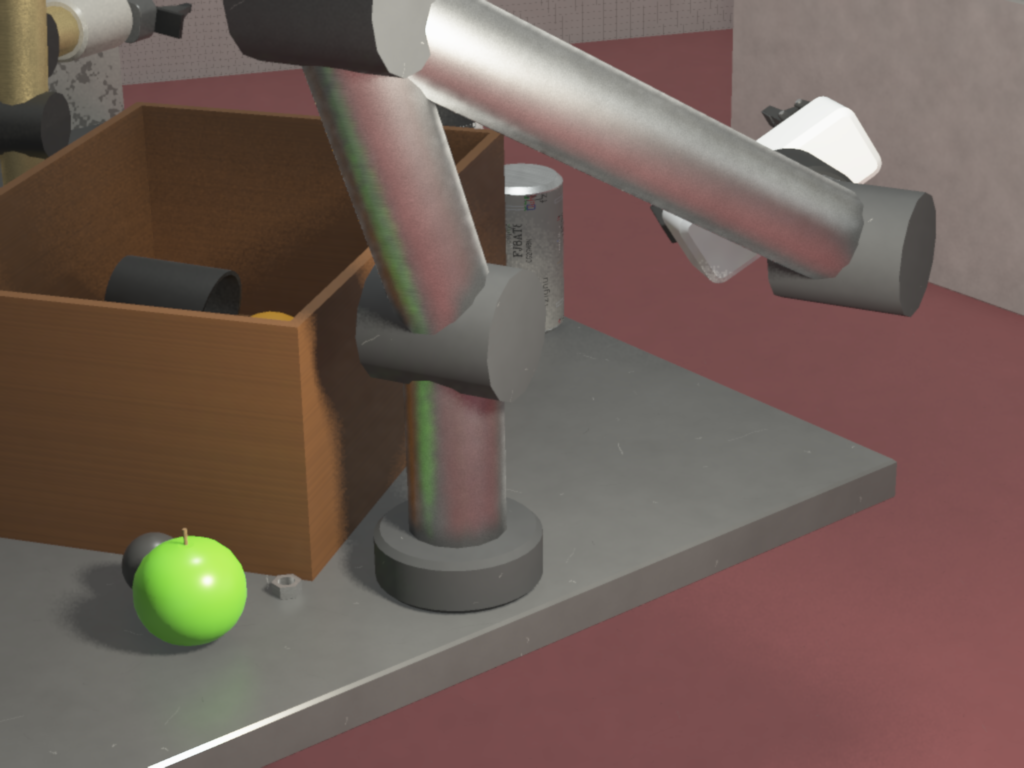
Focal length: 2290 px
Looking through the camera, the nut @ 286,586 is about 140 cm away.
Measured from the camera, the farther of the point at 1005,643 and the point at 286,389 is the point at 1005,643.
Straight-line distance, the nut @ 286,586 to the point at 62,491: 17 cm.
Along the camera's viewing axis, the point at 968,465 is 306 cm out.
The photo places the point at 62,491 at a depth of 145 cm.
